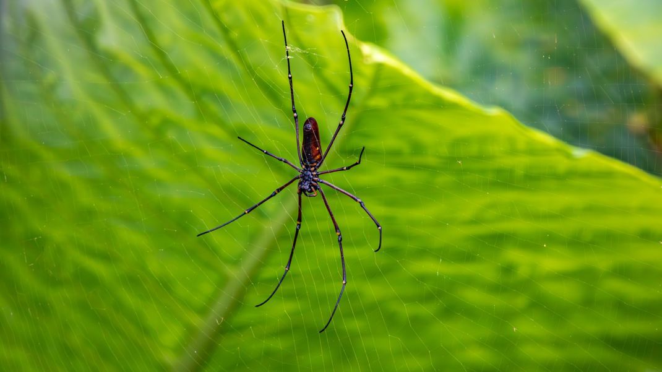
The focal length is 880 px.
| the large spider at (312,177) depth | 46 centimeters |
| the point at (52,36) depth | 34 centimeters |
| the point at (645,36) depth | 43 centimeters |
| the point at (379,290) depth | 33 centimeters |
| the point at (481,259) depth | 32 centimeters |
